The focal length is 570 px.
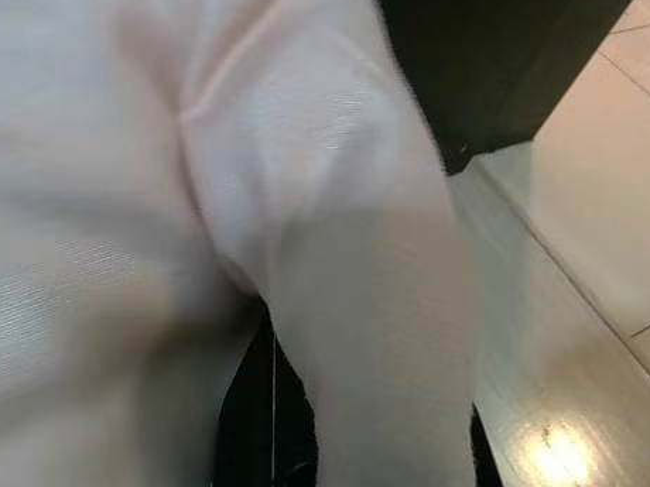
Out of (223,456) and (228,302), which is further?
(228,302)

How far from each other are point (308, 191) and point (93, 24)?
50mm

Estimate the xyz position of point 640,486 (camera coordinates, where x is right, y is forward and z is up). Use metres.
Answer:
(0.367, 0.715, -0.283)

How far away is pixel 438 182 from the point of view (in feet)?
0.26

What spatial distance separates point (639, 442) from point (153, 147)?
2.686 feet

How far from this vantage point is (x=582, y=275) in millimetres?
855

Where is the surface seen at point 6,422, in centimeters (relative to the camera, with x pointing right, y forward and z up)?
(-3.9, 6.8, -2.2)

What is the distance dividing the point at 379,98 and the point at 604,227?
93.3 cm

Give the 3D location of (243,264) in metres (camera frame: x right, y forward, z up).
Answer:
(-0.012, 0.084, -0.003)

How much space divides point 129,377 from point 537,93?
0.81 metres

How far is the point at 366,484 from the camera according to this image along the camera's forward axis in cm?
6.3

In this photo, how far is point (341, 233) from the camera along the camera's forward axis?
70 mm

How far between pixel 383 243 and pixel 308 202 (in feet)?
0.04

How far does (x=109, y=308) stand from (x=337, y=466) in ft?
0.12

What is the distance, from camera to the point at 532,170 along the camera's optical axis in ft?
3.06

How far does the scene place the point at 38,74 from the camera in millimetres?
84

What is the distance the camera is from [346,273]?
0.07 m

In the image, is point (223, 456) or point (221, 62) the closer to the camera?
point (223, 456)

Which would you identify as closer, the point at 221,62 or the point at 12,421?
the point at 12,421

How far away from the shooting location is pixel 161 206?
0.09 metres

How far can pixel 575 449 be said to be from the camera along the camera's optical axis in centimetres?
71.5
